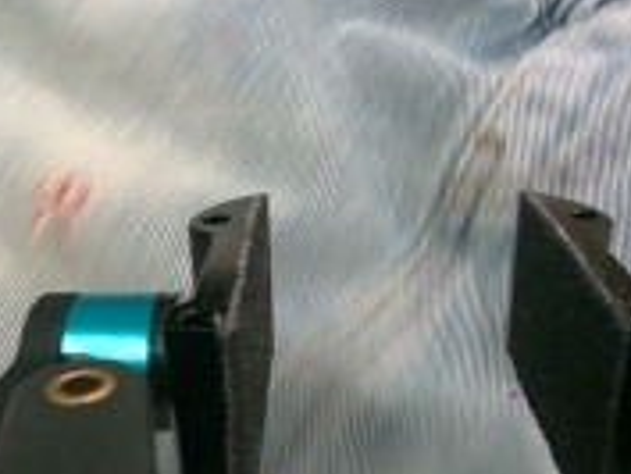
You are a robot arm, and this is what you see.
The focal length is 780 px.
Measured from the camera, point column 80, row 155 is 0.211 m away.
From the viewpoint of this photo, point column 408, row 304 is 0.180 m away.
The scene depth at point column 204, row 436 is 0.082 m.
Point column 83, row 422 appears at a camera distance of 0.068 m.
Point column 126, row 215 is at a depth of 0.196 m.
Relative to the camera, point column 151, row 165 sits at a depth of 0.208 m.
